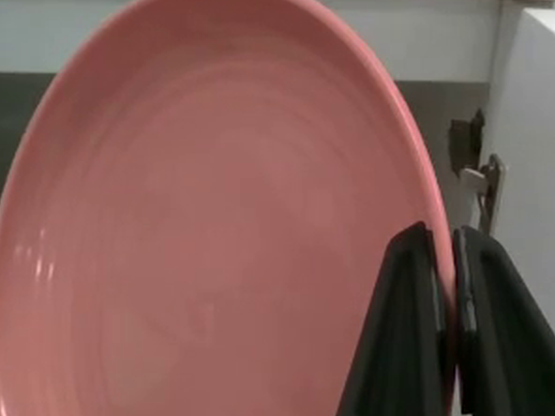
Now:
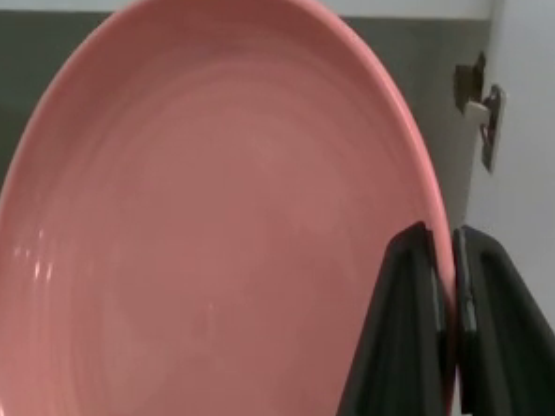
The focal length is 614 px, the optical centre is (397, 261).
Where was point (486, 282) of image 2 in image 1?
on the gripper
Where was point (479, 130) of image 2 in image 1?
[476, 197]
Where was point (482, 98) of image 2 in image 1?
[480, 165]
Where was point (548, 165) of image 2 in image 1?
[552, 257]
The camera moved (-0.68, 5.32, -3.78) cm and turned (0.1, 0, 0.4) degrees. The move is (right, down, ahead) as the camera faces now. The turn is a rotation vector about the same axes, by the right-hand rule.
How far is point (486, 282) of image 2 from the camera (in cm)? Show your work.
Match in image 1: it moves with the camera, so can't triangulate
Depth ≈ 10.9 cm
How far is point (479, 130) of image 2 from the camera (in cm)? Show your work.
Match in image 1: (476, 197)
Lens distortion: small
Without the rotation = (476, 197) rotated by (-0.1, 0, -0.4) degrees = (476, 198)
Disparity in y = 198 − 130 = 68 px
Pixels from centre = 198 − 261 = -63 px
Depth = (focal length × move down − pixels from centre × move ahead) / disparity = (614 × 5.32 − (-63) × (-3.78)) / 68 = (3266.48 − 238.14) / 68 = 3028.34 / 68 = 44.5 cm
